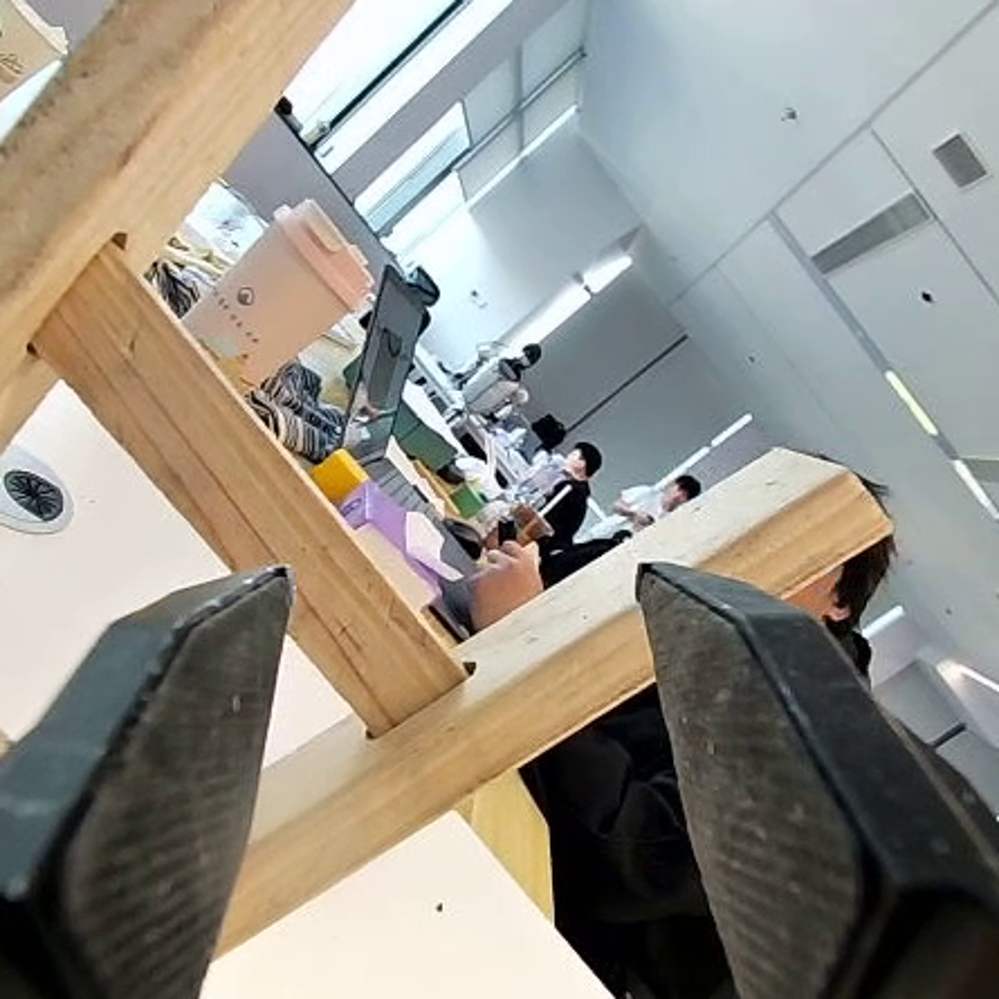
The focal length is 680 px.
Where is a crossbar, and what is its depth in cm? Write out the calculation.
Location: (241, 519)
Edge pixels: (203, 535), (290, 458)
Size in the image = sqrt((290 - 203)**2 + (535 - 458)**2) = 116 px
Physical size ~ 2.6 cm
Distance from the camera = focal length * physical size / size in the image = 680 * 2.6 / 116 = 15.2 cm
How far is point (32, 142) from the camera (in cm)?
11.5
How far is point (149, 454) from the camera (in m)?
0.145
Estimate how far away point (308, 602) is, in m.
0.150
